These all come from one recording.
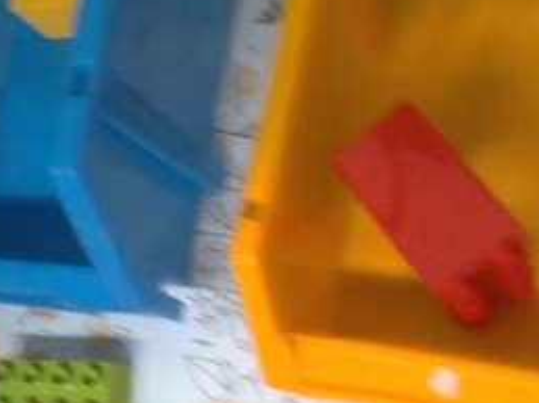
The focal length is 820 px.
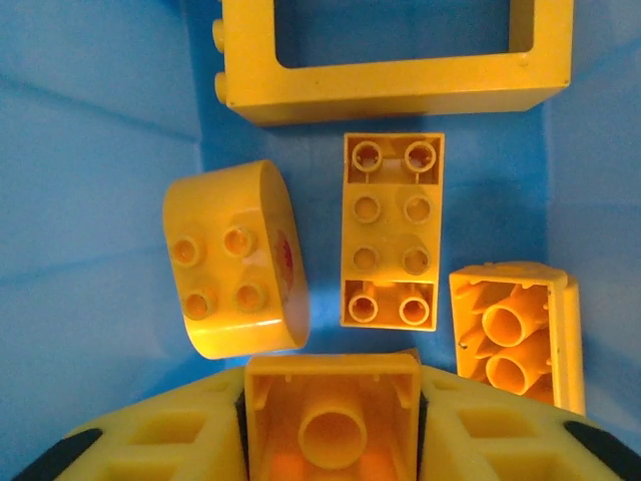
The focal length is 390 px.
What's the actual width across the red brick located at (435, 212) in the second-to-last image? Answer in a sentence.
From the image, the width of the red brick located at (435, 212) in the second-to-last image is estimated at 0.031 m.
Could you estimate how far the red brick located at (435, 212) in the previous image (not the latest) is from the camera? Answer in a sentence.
From the lens, the red brick located at (435, 212) in the previous image (not the latest) is about 0.245 m away.
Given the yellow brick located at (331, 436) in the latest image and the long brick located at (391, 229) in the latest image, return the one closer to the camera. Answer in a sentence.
Looking at the yellow brick located at (331, 436) in the latest image and the long brick located at (391, 229) in the latest image, the camera sits closer to the yellow brick.
